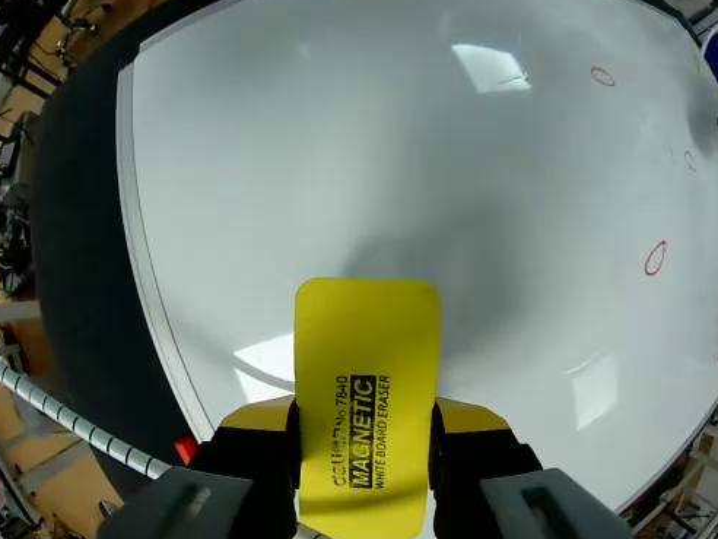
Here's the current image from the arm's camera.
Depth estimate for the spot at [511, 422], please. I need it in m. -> 0.157 m.
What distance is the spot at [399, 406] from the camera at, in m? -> 0.088 m.
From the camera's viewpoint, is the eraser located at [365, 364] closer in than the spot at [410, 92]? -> Yes.
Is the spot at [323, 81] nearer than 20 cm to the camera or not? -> Yes.
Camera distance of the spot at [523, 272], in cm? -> 15.9 cm.
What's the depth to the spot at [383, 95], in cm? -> 16.1 cm.
